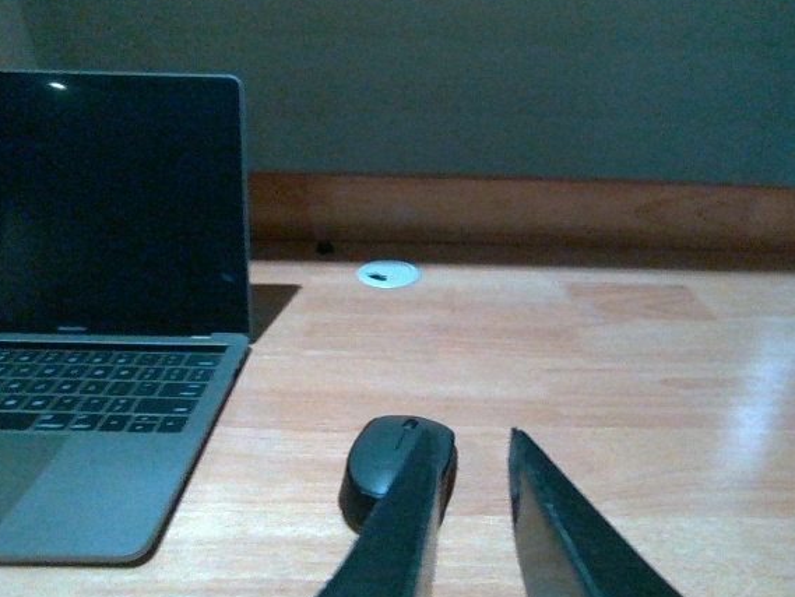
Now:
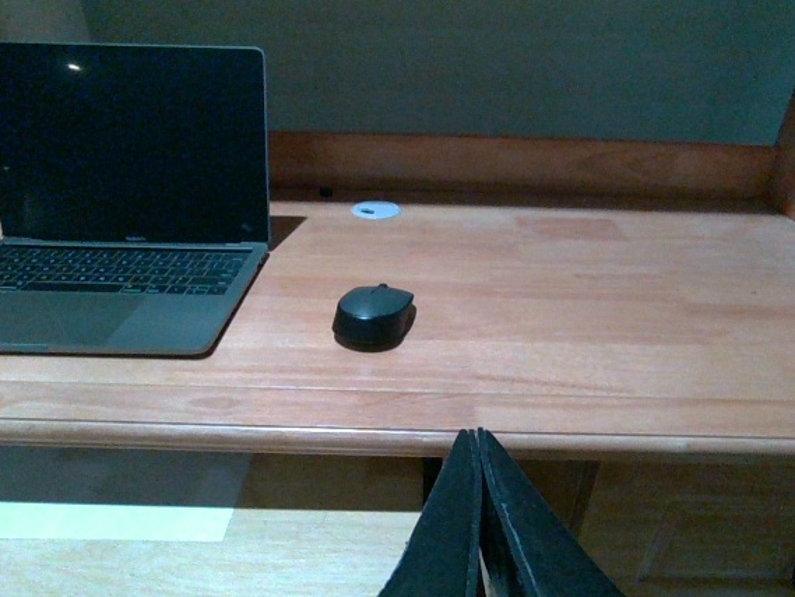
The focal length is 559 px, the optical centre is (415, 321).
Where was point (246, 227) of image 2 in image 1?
[220, 310]
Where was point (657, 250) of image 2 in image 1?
[758, 337]
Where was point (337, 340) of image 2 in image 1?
[347, 521]
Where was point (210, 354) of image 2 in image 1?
[150, 557]
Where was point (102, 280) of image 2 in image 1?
[11, 405]
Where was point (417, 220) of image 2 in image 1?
[440, 290]
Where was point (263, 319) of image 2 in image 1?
[237, 475]
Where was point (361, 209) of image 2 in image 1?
[369, 273]
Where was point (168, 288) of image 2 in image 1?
[102, 421]
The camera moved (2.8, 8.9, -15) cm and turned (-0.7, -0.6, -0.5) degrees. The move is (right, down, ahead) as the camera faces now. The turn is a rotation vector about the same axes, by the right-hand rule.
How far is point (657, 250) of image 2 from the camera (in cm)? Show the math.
Match in image 1: (758, 337)
Lens distortion: small
Without the rotation = (758, 337) rotated by (0.7, 0.6, 0.5) degrees = (766, 333)
Shift in x = 766 - 657 = 109 px
Pixels from centre = 766 - 415 = 351 px
Depth = (focal length * move right - pixels from centre * move ahead) / shift = (559 * 2.8 - 351 * (-15)) / 109 = (1565.2 - (-5265)) / 109 = 6830.2 / 109 = 62.7 cm
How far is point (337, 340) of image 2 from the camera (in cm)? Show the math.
Match in image 1: (347, 521)
Lens distortion: small
Without the rotation = (347, 521) rotated by (0.7, 0.6, 0.5) degrees = (352, 513)
Shift in y = 513 - 340 = 173 px
Pixels from centre = 513 - 321 = 192 px
Depth = (focal length * move down - pixels from centre * move ahead) / shift = (559 * 8.9 - 192 * (-15)) / 173 = (4975.1 - (-2880)) / 173 = 7855.1 / 173 = 45.4 cm
